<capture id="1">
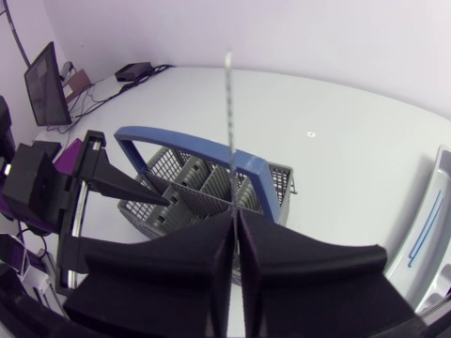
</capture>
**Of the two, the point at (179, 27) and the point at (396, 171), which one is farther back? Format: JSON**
{"value": "point at (179, 27)"}

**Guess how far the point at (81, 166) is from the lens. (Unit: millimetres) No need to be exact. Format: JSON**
{"value_mm": 169}

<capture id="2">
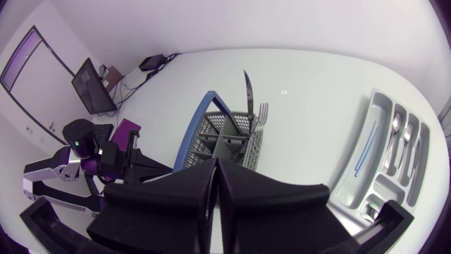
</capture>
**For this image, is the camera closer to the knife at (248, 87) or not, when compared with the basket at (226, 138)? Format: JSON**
{"value": true}

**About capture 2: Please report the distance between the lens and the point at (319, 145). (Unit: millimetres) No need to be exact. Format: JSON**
{"value_mm": 366}

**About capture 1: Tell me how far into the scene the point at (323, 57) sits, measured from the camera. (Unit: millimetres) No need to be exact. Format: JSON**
{"value_mm": 547}

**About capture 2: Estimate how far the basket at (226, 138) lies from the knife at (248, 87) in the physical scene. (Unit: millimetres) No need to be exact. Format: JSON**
{"value_mm": 128}

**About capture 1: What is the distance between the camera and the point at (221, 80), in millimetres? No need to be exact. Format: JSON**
{"value_mm": 727}

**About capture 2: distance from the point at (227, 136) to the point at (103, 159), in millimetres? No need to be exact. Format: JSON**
{"value_mm": 264}

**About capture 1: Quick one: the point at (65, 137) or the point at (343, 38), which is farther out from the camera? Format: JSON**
{"value": "point at (65, 137)"}

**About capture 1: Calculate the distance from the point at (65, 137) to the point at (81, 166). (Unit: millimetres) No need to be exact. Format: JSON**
{"value_mm": 911}

